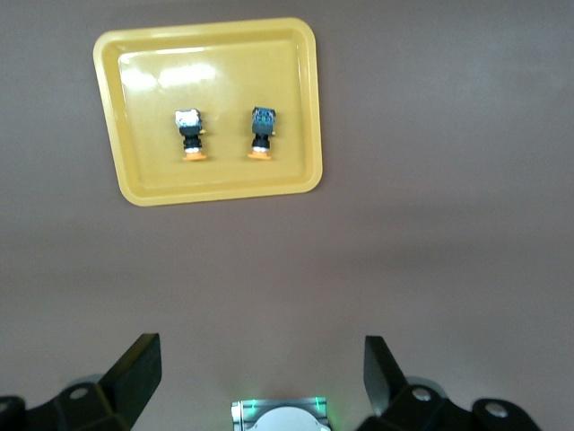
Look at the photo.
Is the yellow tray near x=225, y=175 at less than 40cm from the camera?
No
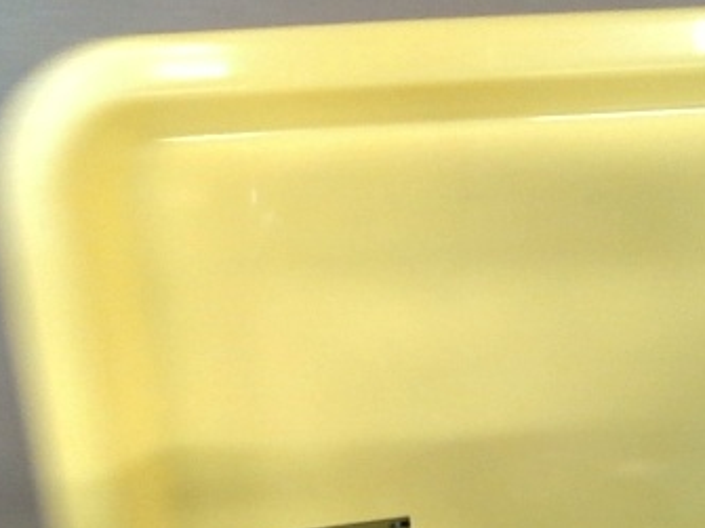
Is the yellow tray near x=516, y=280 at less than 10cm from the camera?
No
